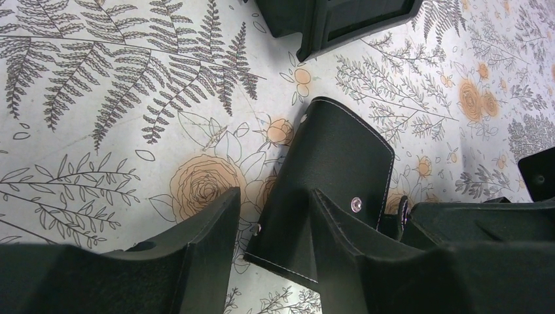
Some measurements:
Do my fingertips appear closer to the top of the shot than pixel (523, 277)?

Yes

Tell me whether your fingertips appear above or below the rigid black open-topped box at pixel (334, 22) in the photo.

Below

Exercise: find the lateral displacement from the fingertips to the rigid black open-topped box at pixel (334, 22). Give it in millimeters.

Right 33 mm

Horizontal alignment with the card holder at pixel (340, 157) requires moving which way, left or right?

Right

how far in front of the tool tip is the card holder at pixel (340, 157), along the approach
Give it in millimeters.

26 mm

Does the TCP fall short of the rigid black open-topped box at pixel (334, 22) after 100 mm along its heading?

No

